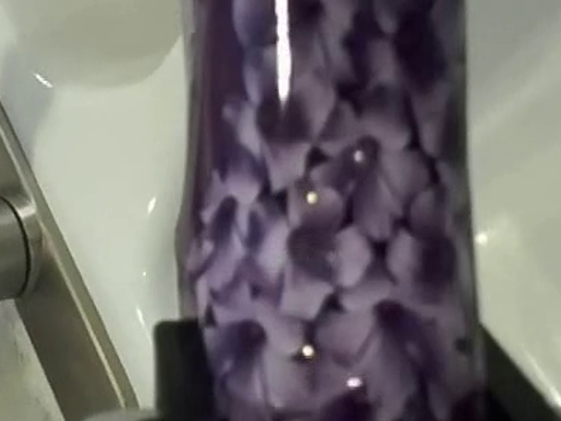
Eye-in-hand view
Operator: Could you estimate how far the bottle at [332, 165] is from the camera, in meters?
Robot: 0.137 m
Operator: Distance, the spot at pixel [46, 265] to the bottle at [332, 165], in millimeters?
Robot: 397 mm
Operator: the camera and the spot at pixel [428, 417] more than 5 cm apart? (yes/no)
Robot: yes
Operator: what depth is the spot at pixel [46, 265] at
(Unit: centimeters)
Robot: 51.3 cm
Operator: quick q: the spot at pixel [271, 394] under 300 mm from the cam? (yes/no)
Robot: yes
